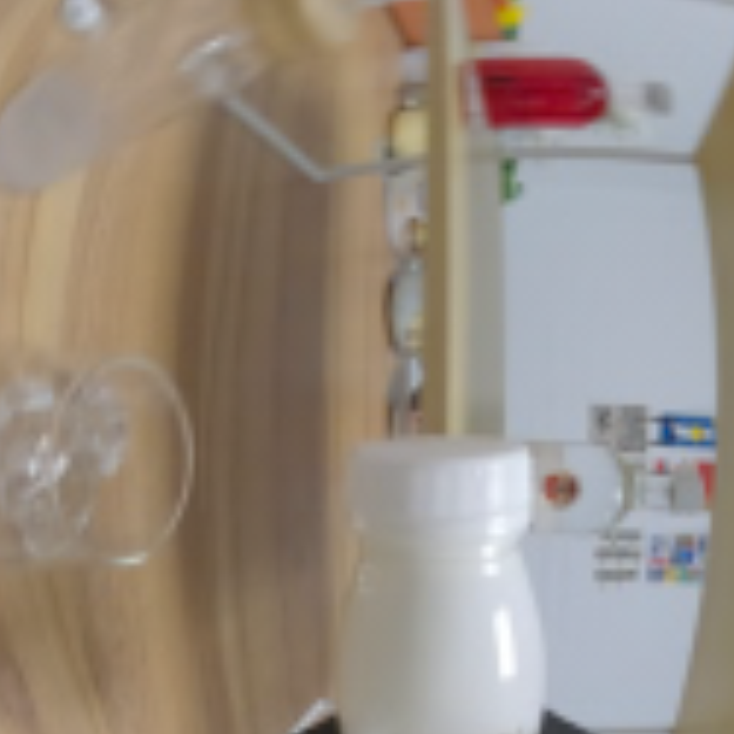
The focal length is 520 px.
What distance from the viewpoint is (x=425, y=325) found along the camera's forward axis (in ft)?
0.609

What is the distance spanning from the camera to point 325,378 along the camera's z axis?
1.511 feet

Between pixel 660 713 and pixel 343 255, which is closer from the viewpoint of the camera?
pixel 343 255

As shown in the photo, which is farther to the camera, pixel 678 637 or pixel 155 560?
pixel 678 637

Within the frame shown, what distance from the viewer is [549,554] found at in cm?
185.4

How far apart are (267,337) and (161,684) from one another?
24.1cm

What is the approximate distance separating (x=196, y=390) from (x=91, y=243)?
0.369 feet

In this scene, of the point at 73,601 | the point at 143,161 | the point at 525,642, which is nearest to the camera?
the point at 525,642

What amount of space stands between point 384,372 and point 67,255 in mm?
448

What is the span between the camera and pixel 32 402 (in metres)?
0.131

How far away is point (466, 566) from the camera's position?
0.081m

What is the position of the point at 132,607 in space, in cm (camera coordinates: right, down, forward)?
(-12.4, 11.5, 22.1)

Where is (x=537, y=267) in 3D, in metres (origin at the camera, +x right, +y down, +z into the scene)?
(0.670, -0.425, 1.979)

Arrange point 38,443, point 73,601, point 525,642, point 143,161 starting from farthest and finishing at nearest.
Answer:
1. point 143,161
2. point 73,601
3. point 38,443
4. point 525,642

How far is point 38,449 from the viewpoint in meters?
0.130

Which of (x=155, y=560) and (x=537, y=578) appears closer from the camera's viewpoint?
(x=155, y=560)

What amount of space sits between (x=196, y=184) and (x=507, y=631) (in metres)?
0.295

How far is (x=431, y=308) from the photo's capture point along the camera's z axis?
7.28 inches

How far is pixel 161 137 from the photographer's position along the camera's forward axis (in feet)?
0.837

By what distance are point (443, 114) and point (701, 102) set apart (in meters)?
1.529

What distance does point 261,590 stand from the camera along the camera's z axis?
0.337 meters

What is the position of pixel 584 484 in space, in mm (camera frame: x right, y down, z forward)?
(81, 42, 175)

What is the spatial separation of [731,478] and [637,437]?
67.95 inches
